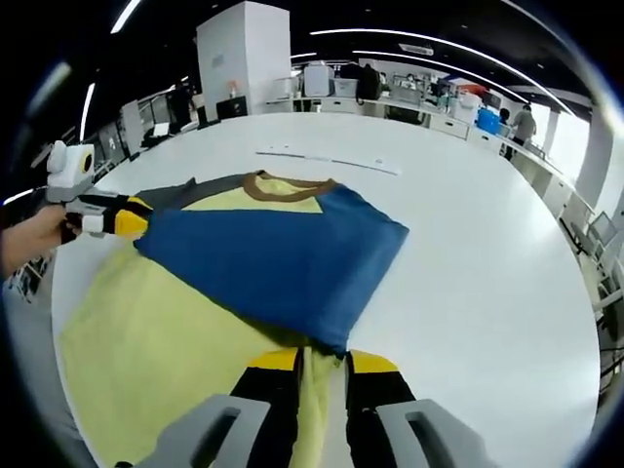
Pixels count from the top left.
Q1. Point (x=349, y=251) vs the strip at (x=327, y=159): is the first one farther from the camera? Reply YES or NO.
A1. NO

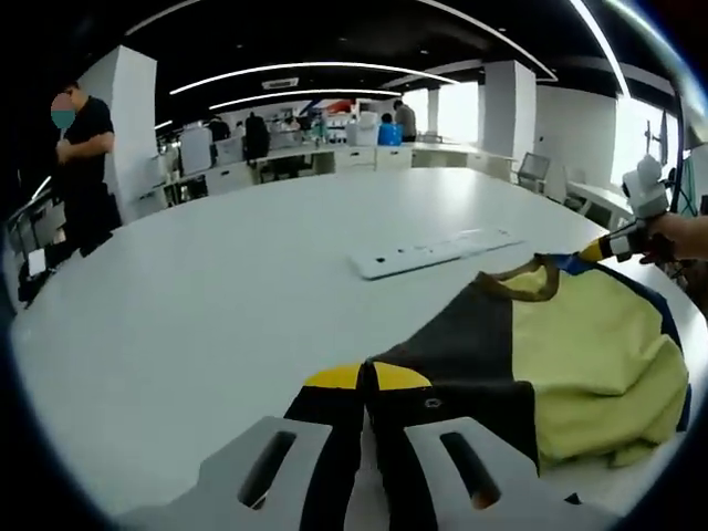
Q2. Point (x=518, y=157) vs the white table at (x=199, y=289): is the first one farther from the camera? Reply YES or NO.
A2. YES

